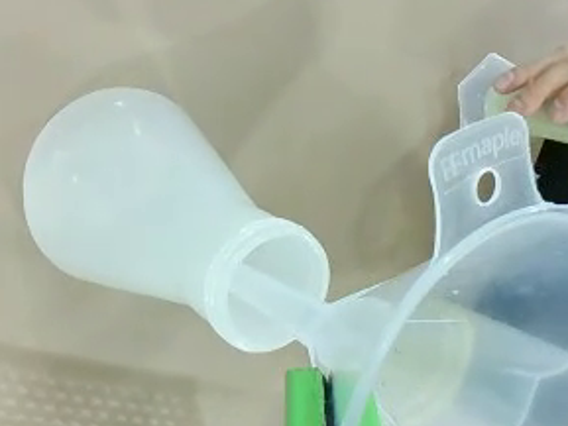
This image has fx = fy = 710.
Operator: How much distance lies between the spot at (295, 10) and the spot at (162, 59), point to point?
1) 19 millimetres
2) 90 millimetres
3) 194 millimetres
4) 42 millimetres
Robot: 2
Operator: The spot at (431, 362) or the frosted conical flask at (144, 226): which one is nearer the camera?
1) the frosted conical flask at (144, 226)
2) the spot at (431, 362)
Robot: 2
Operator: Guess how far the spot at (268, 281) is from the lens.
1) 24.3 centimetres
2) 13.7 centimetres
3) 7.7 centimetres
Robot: 1
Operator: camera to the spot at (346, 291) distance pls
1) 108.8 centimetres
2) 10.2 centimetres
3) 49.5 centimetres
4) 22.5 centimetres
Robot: 3
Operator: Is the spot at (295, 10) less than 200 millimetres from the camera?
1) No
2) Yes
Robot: 1
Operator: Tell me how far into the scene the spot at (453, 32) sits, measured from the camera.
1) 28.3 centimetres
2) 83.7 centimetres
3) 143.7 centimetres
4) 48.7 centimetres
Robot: 4
